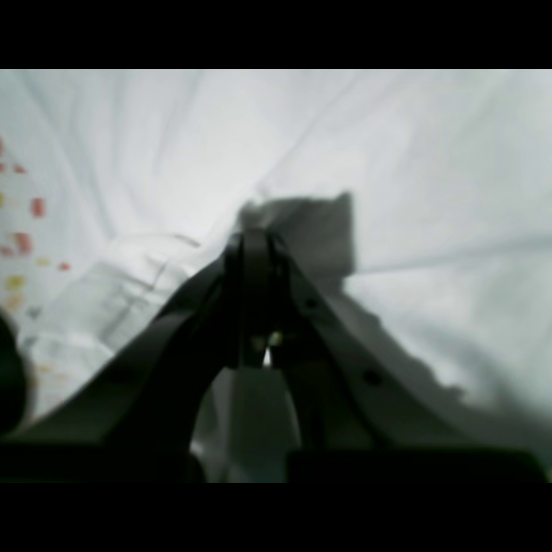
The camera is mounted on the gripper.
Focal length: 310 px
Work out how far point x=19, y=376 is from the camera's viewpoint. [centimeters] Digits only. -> 19.2
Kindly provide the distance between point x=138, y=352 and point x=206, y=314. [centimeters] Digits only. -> 2.1
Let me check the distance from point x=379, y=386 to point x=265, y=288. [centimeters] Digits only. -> 4.4
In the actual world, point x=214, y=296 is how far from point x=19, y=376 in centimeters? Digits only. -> 19.3
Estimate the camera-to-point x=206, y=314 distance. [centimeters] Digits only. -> 8.1
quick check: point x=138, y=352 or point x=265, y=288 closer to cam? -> point x=138, y=352
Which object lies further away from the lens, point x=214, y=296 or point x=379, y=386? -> point x=214, y=296
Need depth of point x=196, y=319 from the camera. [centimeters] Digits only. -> 7.9
